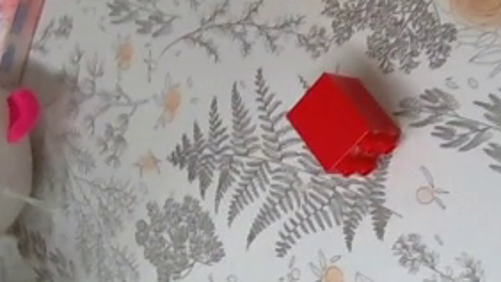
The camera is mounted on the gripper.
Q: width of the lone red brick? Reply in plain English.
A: 50 mm, roughly.
